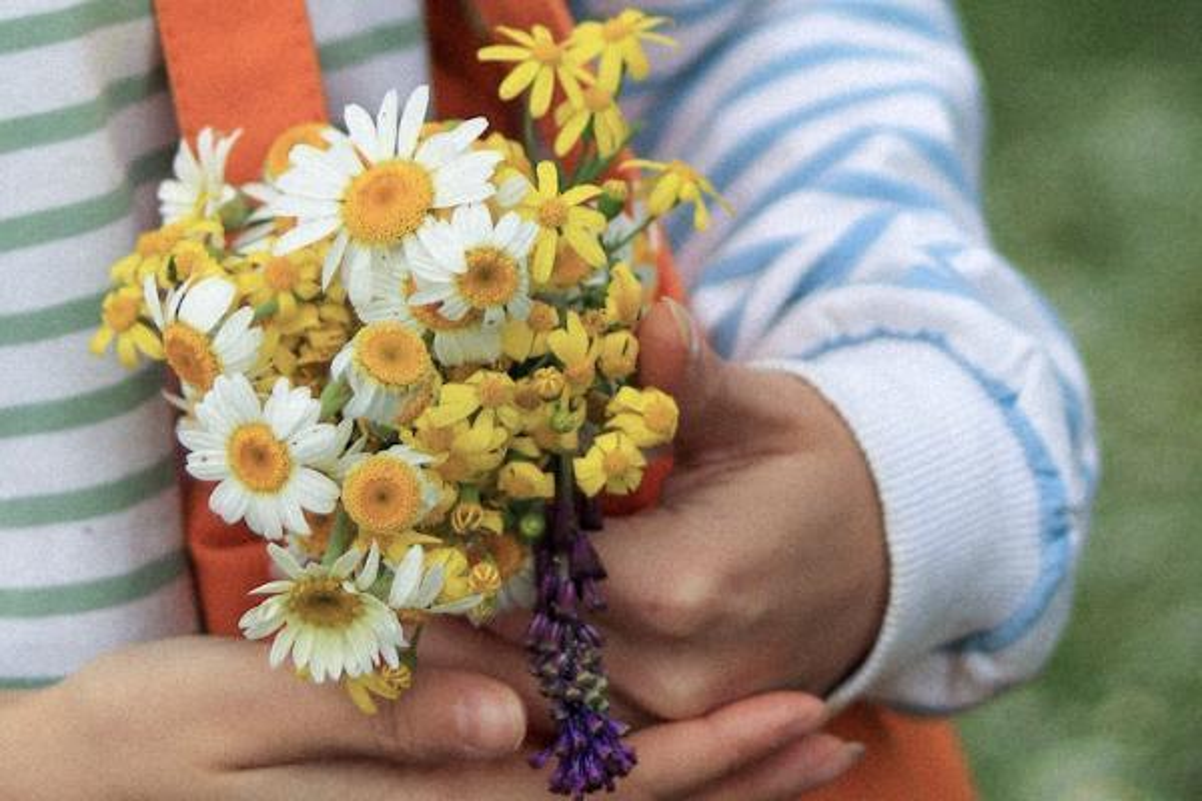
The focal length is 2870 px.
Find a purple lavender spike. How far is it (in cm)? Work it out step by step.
Pixel: (575, 651)
Endpoints: (563, 463), (583, 795)
Size in the image = sqrt((583 - 563)^2 + (795 - 463)^2) = 333 px
Actual size: about 6.9 cm
Distance = focal length * actual size / size in the image = 2870 * 6.9 / 333 = 59.5 cm
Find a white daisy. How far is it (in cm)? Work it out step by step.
Pixel: (379, 187)
Endpoints: (277, 245), (485, 125)
Size in the image = sqrt((485 - 277)^2 + (245 - 125)^2) = 240 px
Actual size: about 4.7 cm
Distance = focal length * actual size / size in the image = 2870 * 4.7 / 240 = 56.2 cm
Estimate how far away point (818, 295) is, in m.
0.774
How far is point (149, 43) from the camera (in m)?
0.685
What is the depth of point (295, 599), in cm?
56.9
